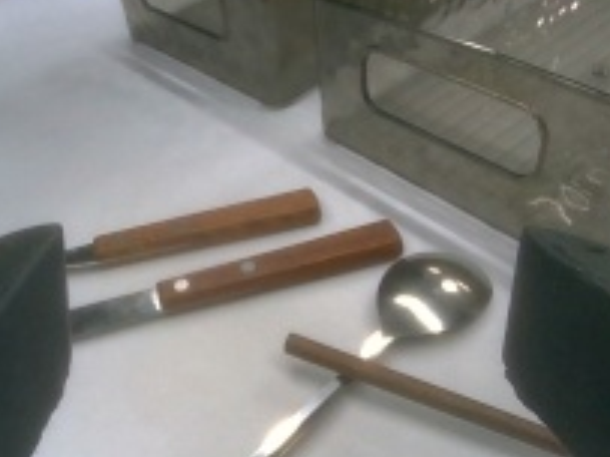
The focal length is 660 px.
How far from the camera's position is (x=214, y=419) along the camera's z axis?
0.717ft

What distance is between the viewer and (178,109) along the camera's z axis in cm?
36.1

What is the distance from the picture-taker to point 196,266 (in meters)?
0.271

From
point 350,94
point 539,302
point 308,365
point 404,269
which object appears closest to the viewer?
point 539,302

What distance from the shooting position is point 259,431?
215 millimetres

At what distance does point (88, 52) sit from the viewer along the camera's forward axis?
42.0 centimetres

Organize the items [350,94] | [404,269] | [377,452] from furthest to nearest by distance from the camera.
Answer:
[350,94]
[404,269]
[377,452]

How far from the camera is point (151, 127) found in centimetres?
35.1

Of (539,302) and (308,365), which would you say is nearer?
(539,302)

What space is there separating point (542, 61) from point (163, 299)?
0.246 m

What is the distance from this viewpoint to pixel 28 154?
33.9 centimetres

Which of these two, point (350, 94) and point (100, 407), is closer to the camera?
point (100, 407)

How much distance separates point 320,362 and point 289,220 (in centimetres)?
7.6

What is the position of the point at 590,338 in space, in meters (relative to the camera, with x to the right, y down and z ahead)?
(0.035, 0.014, 0.086)

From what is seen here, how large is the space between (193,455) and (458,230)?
14.2cm

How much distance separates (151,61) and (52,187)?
0.415 ft

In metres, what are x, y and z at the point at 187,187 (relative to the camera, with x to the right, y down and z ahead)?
(-0.057, -0.019, 0.310)

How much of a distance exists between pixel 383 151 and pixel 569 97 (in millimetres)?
98

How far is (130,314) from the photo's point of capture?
0.248 m

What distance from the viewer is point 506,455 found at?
0.207 metres

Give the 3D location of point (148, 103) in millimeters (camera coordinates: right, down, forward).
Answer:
(-90, -72, 368)

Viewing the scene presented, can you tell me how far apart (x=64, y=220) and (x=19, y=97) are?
0.131 meters

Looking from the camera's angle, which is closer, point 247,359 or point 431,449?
point 431,449
